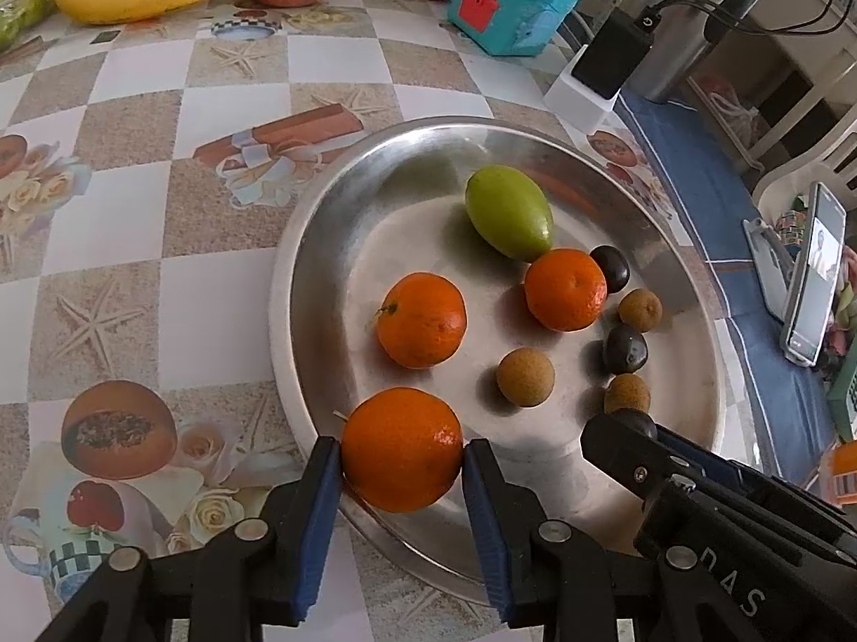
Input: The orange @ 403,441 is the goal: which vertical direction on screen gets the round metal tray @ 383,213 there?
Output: down
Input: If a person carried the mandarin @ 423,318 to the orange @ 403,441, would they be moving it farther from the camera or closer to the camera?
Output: closer
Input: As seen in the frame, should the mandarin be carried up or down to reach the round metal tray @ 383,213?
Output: up
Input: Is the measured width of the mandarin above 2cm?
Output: yes
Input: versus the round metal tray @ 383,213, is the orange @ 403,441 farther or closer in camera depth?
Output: closer
